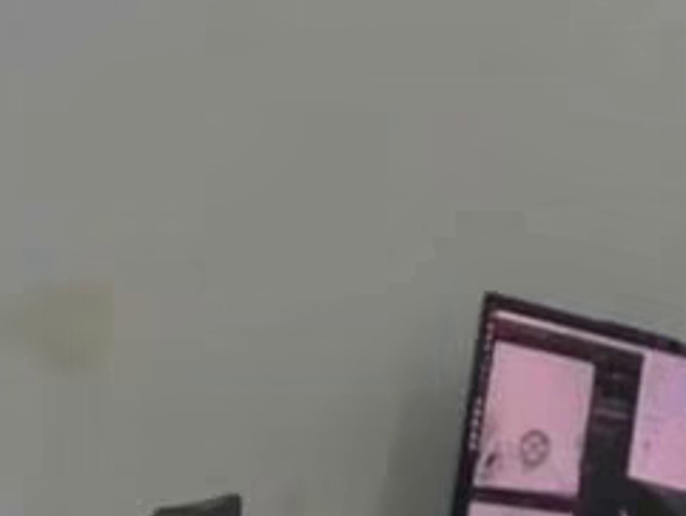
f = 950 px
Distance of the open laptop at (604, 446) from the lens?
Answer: 812 mm.
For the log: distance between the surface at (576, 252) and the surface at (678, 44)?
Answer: 247 mm.
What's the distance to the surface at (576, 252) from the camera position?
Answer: 886 mm.
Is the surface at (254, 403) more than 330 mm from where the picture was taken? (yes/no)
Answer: Yes.
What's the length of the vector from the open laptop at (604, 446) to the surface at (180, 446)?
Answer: 364 mm.
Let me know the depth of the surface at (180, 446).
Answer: 736 mm.
